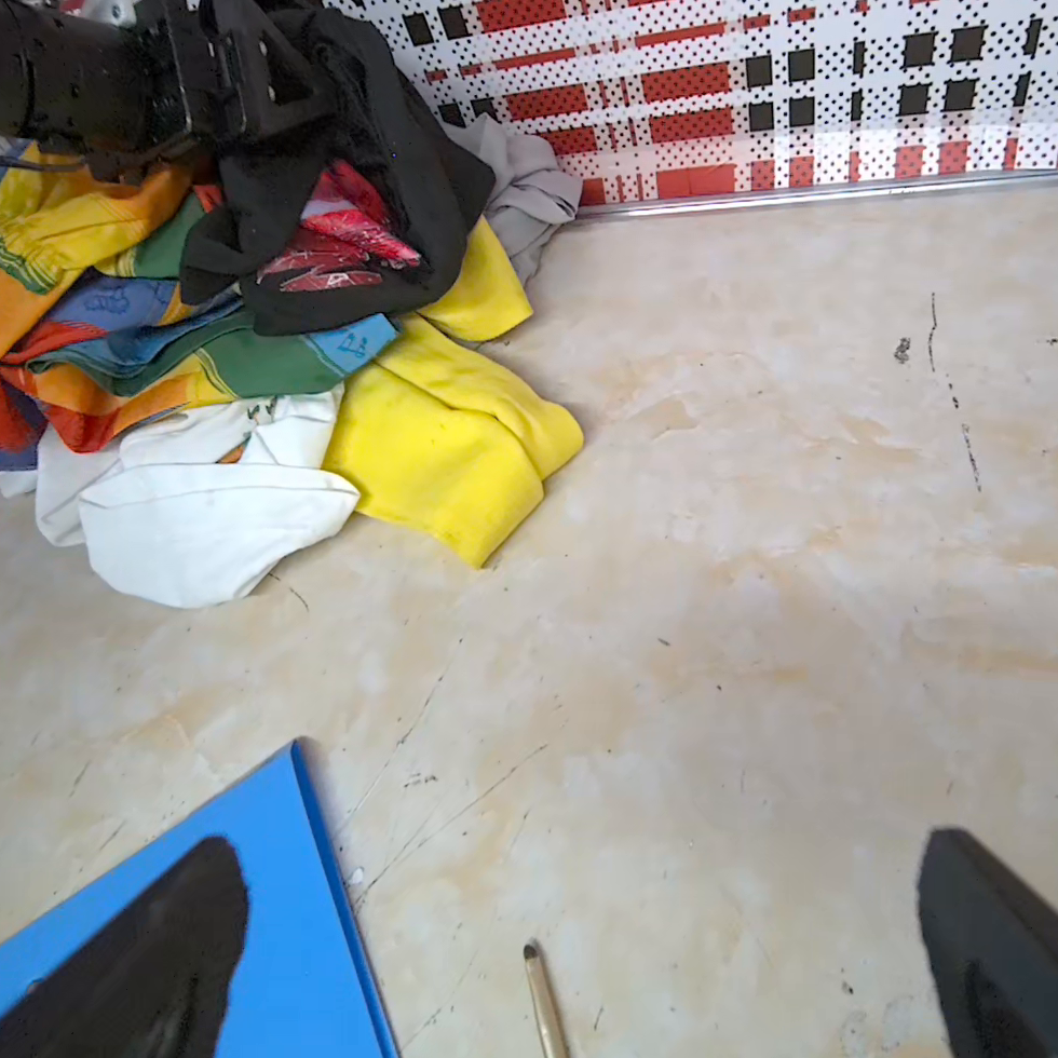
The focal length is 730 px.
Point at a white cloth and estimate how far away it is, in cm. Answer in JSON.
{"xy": [185, 526], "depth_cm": 42.1}
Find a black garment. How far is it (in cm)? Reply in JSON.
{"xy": [379, 130], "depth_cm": 42.5}
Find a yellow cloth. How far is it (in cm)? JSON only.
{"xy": [451, 441], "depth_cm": 41.8}
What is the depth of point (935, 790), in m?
0.290
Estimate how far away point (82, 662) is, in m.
0.435
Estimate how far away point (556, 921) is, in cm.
29.3
